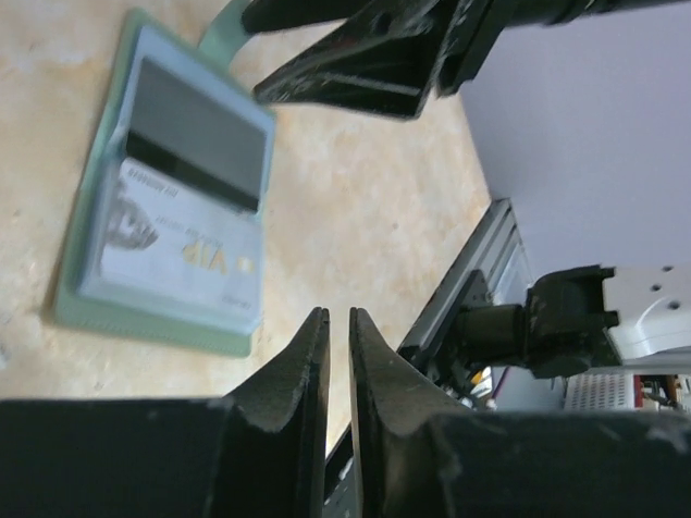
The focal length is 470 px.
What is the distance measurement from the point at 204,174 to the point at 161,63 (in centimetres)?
5.7

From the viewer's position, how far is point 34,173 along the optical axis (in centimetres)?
18.5

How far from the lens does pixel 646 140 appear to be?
0.612 meters

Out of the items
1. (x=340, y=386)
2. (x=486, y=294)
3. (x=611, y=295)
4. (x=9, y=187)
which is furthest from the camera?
(x=486, y=294)

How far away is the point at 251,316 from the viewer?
0.810 feet

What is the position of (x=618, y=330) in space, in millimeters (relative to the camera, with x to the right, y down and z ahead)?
(217, 57, 374)

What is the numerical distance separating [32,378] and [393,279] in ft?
0.939

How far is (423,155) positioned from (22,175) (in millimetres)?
390

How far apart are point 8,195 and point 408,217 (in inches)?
13.15

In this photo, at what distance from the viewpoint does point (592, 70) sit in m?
0.604

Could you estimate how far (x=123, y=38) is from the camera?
8.86 inches

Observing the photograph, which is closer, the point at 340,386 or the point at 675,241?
the point at 340,386

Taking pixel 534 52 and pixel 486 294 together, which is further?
pixel 534 52

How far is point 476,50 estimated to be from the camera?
19.6cm

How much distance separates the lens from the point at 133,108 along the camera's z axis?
0.701ft

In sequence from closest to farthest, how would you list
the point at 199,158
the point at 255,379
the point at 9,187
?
1. the point at 255,379
2. the point at 9,187
3. the point at 199,158

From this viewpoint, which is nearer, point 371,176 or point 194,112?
point 194,112

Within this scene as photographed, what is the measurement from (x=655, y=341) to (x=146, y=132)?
1.289 feet

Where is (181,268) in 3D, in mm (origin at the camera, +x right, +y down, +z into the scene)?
(-76, 4, 217)

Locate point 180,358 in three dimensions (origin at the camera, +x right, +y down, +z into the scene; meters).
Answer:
(-0.081, 0.049, 0.228)

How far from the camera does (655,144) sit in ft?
1.997

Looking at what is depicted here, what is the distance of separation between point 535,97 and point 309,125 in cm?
44.0

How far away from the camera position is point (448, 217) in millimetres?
533
